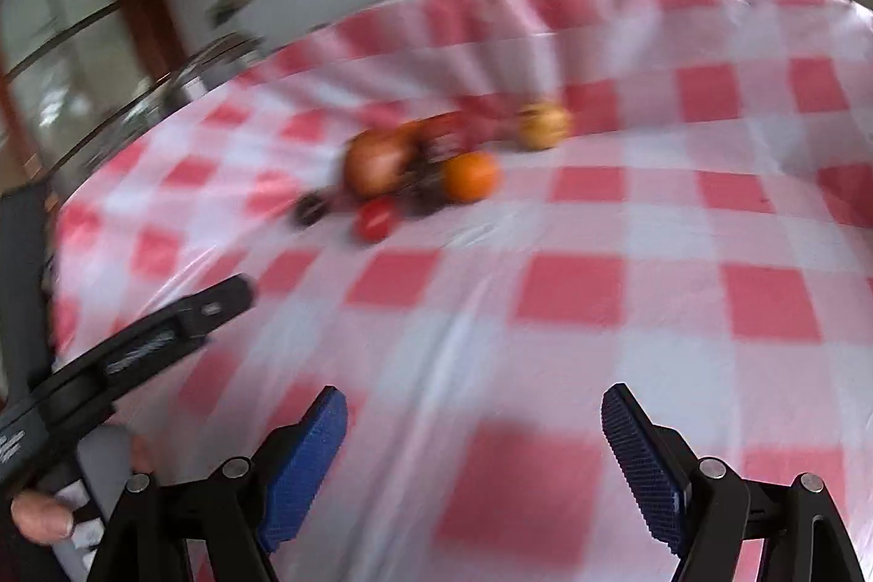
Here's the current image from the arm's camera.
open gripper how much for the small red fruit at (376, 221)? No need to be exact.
~34 mm.

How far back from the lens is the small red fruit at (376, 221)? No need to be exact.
~259 mm.

